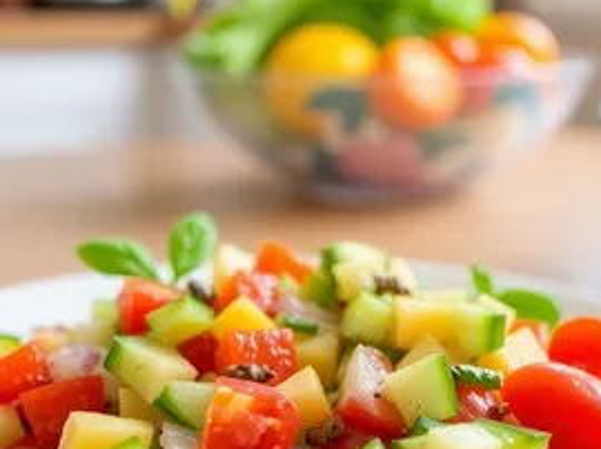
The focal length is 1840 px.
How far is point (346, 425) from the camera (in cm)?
66.8
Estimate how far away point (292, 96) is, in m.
1.120
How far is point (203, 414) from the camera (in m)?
0.657
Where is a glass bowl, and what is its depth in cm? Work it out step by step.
Position in the image: (381, 150)
Edge pixels: (230, 136), (577, 105)
Apparent size = √((577 - 230)² + (136 - 105)²) = 348 px
True size ≈ 21.6 cm
Depth = focal length × true size / apparent size = 1840 × 21.6 / 348 = 114.2 cm
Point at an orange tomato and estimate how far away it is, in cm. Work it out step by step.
Position in the image: (415, 85)
Edge pixels: (390, 41), (437, 123)
Apparent size = √((437 - 390)² + (123 - 41)²) = 95 px
True size ≈ 5.7 cm
Depth = focal length × true size / apparent size = 1840 × 5.7 / 95 = 110.4 cm
